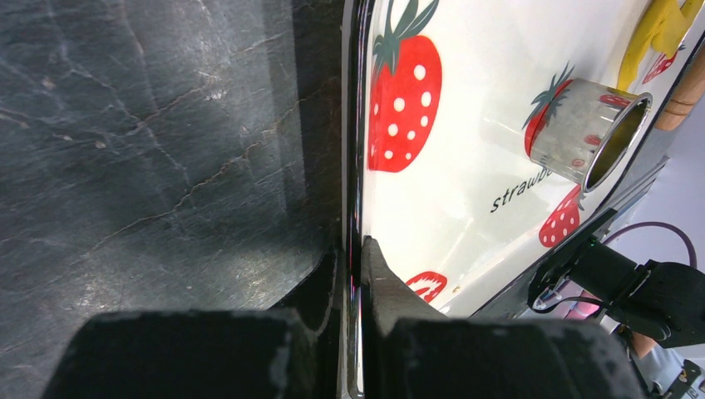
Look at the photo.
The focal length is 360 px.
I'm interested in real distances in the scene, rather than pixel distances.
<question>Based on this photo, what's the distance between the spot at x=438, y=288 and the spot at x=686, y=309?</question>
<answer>I get 321 millimetres.</answer>
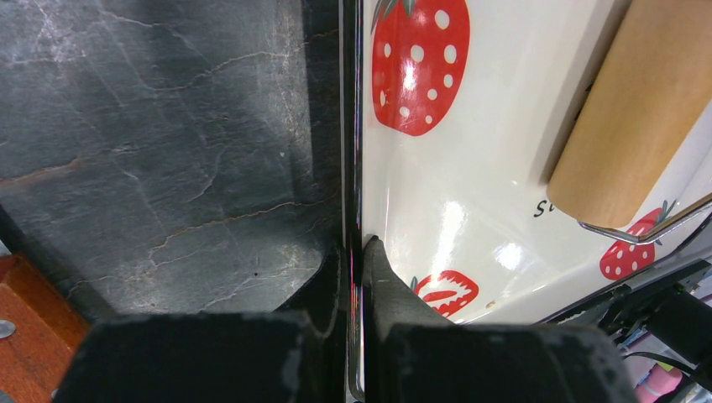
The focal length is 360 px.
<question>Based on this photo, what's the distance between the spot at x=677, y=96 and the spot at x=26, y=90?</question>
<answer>I get 209 millimetres.</answer>
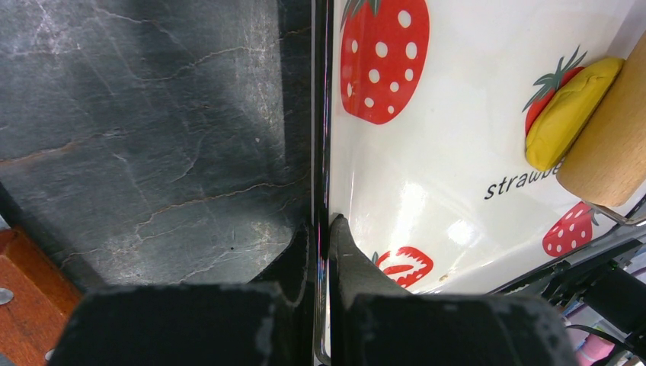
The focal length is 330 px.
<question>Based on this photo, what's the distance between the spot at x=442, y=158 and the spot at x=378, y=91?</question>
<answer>I get 60 millimetres.</answer>
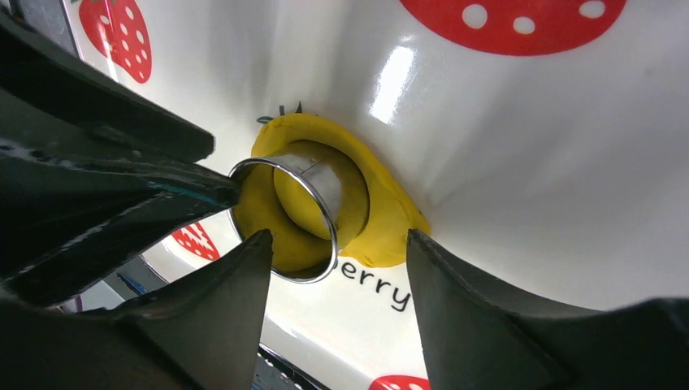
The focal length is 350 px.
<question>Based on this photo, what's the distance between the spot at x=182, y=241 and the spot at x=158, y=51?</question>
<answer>I get 145 millimetres.</answer>
